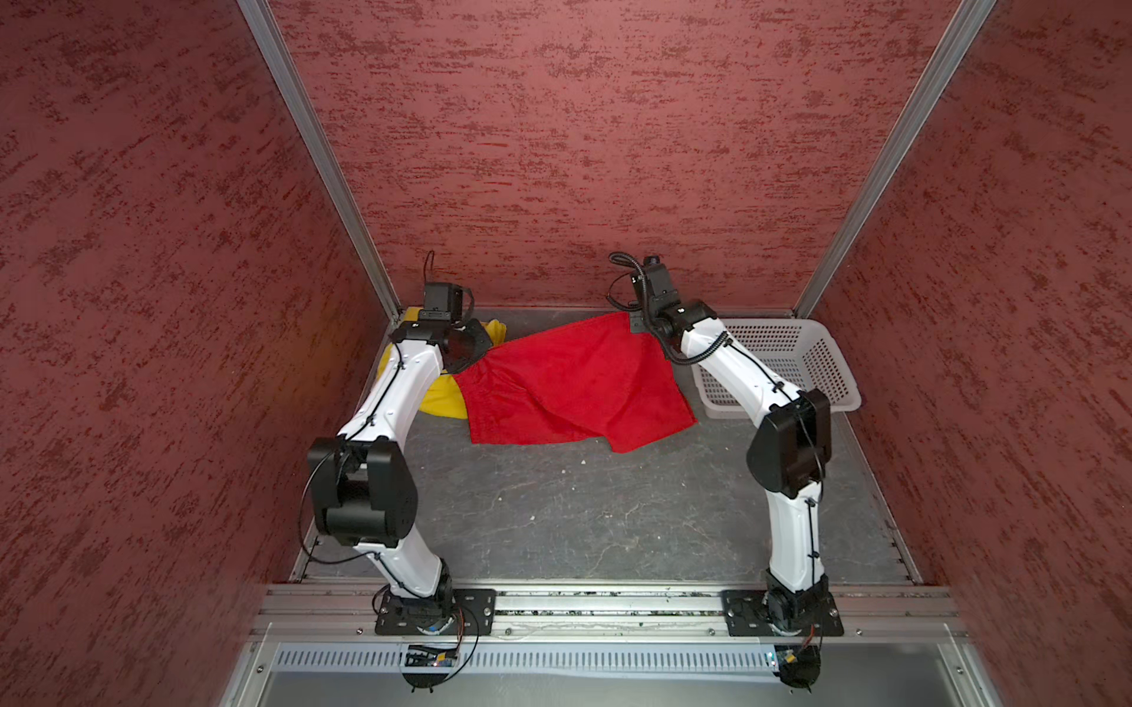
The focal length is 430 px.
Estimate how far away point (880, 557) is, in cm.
82.8
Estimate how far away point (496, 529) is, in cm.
84.8
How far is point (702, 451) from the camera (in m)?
0.964
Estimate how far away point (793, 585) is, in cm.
63.9
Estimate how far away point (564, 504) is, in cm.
88.7
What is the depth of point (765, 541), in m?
0.839
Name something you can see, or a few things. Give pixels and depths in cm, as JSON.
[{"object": "aluminium front rail frame", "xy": [897, 646], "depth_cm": 77.1}]
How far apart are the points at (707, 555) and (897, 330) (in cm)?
62.7
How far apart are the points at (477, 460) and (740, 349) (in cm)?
61.5
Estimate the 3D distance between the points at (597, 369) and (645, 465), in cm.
23.8
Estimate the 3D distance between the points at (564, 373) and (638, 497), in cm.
30.8
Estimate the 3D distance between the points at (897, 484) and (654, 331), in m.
0.683
